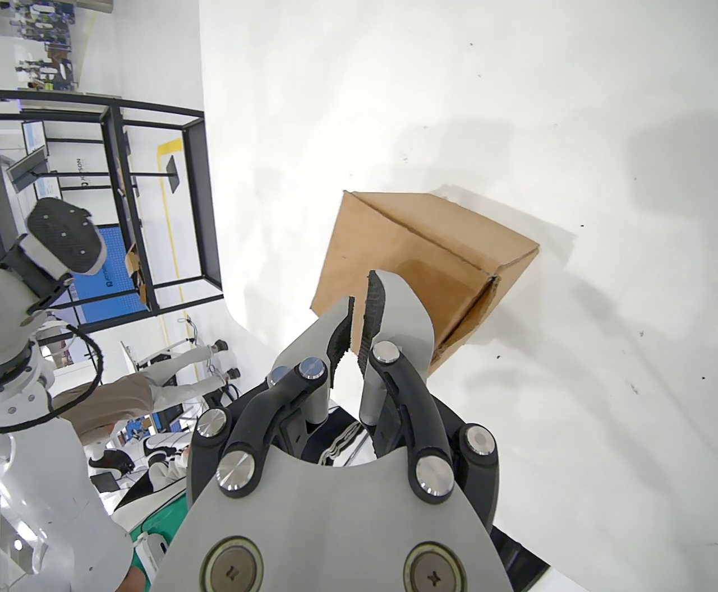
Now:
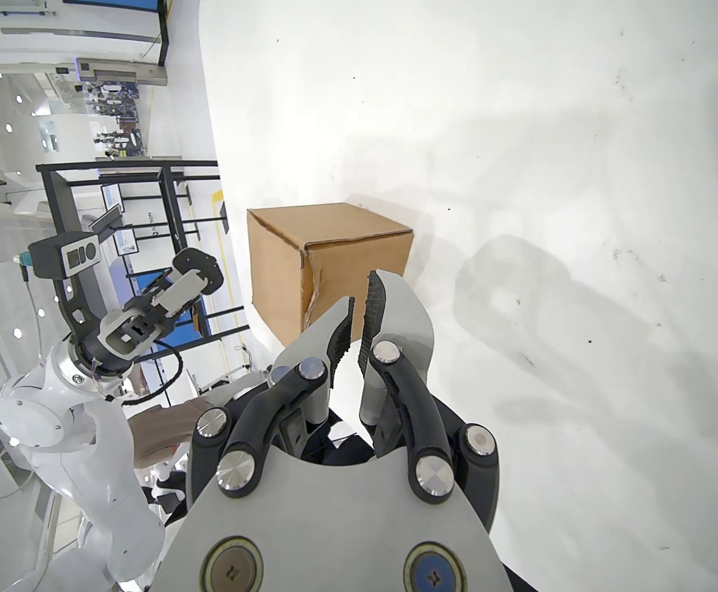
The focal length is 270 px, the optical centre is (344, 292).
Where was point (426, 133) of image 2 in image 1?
[568, 136]
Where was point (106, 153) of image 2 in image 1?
[29, 85]
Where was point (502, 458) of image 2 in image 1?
[574, 472]
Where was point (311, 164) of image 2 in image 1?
[370, 136]
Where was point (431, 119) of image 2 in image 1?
[579, 122]
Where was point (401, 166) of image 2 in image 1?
[521, 166]
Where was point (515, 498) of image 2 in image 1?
[578, 505]
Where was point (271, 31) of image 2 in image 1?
out of view
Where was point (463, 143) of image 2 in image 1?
[617, 160]
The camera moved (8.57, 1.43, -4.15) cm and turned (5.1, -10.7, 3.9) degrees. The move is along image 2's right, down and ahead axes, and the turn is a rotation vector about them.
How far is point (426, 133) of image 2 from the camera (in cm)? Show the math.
Match in image 1: (568, 136)
Lens distortion: too large to triangulate
Depth ≈ 15.2 cm
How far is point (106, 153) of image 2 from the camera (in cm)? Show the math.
Match in image 1: (29, 85)
Lens distortion: too large to triangulate
Depth ≈ 362.0 cm
